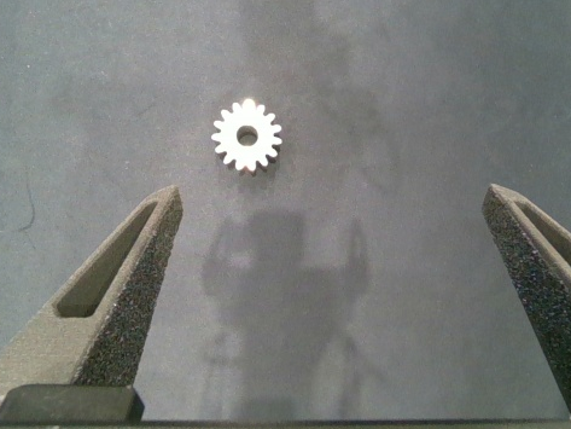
The camera sees the pale gear at (246,134) at a depth of 30.4 centimetres.
Relative to the camera, point (245,255) sits at a depth of 31.5 centimetres.
Comparing how far point (21,386) and point (561,386) are from the camera, the farther is point (561,386).
Looking through the camera, point (526,131) is about 33.1 centimetres away.
